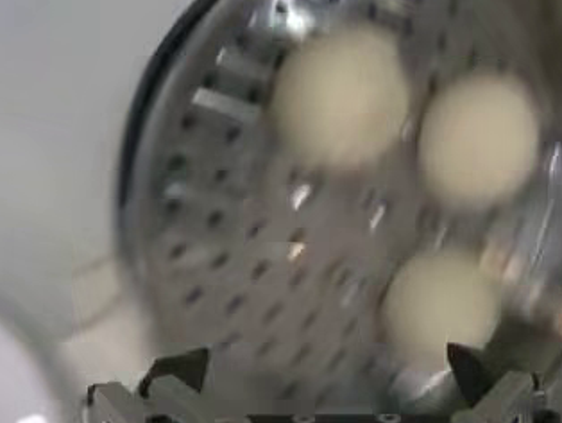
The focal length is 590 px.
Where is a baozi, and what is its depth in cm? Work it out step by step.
Position in the image: (340, 94)
Edges: (277, 122), (405, 80)
Size in the image = √((405 − 277)² + (122 − 80)²) = 135 px
True size ≈ 7.3 cm
Distance = focal length × true size ÷ size in the image = 590 × 7.3 ÷ 135 = 31.9 cm
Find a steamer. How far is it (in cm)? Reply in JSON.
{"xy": [176, 153], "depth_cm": 30.9}
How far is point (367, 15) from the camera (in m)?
0.33
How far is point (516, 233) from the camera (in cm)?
40.3
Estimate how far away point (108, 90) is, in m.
0.43
